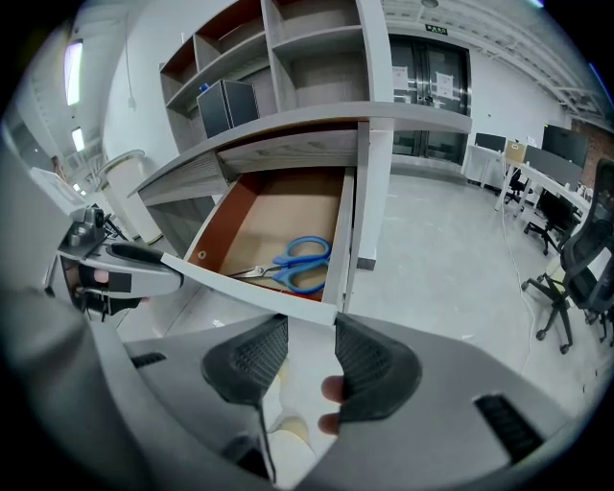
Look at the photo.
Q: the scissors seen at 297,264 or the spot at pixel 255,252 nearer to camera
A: scissors seen at 297,264
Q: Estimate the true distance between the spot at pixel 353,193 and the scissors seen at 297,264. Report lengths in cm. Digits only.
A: 10.3
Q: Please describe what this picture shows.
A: The picture shows a wide-angle view of an office in which a gripper is positioned before an open desk drawer containing a pair of blue-handled scissors, with shelves above and desks and chairs in the background.
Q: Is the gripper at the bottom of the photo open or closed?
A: It is open
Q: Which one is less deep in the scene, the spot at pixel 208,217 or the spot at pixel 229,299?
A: spot at pixel 208,217
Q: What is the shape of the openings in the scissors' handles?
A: Rounded, oval loops
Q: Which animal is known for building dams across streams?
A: The beaver
